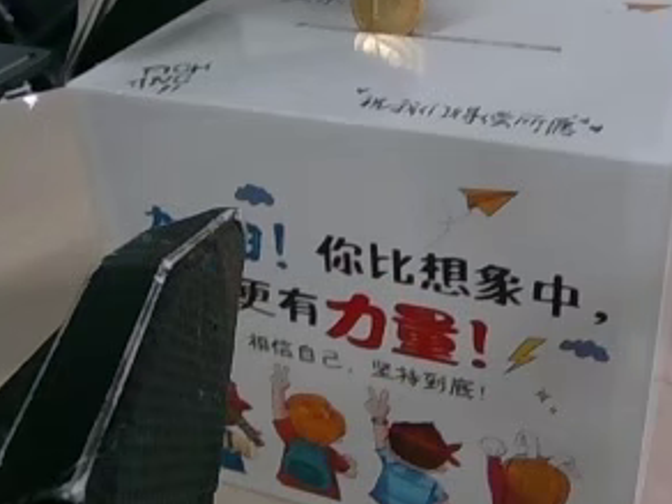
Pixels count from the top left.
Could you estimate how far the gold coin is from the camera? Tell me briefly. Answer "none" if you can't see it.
I'd say 10.3 inches.
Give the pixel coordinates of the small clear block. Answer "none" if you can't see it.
none
